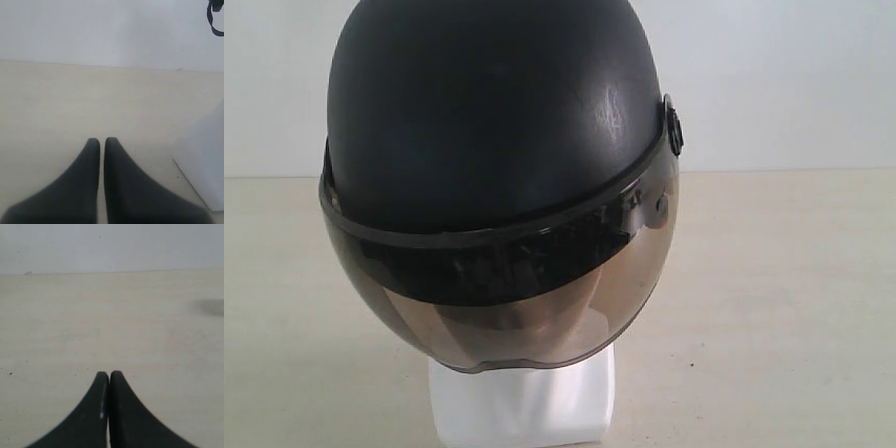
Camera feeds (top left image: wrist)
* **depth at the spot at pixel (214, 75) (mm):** 700
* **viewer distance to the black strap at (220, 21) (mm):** 591
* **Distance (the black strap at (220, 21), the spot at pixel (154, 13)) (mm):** 170
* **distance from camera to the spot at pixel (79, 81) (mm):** 557
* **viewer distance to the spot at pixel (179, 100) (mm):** 539
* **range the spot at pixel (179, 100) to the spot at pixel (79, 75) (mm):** 253
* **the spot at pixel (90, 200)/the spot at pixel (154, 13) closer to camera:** spot at pixel (90, 200)
